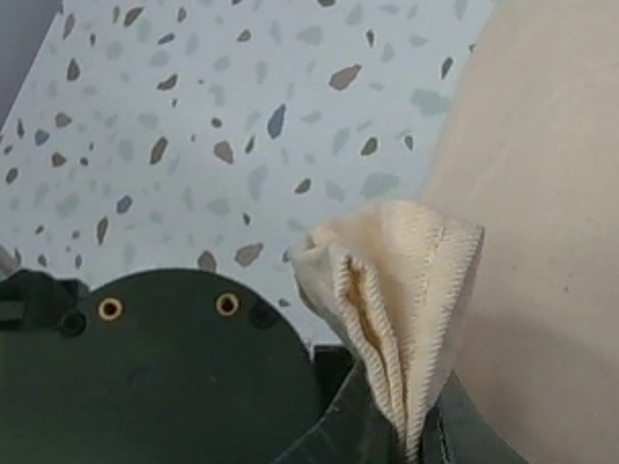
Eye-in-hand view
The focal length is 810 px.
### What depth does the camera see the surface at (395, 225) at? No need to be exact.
Close to 13 centimetres.

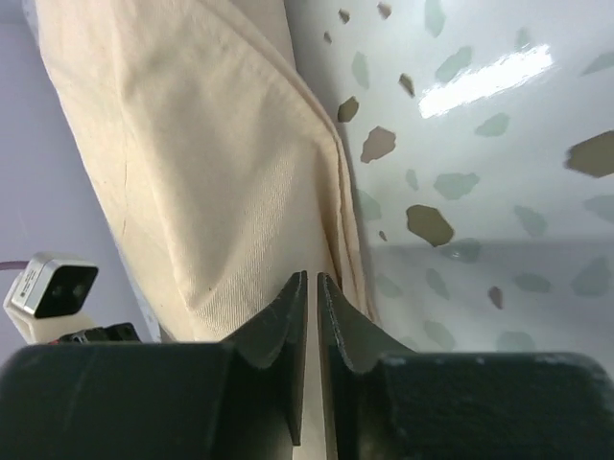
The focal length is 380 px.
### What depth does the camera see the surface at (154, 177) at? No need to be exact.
Close to 15 centimetres.

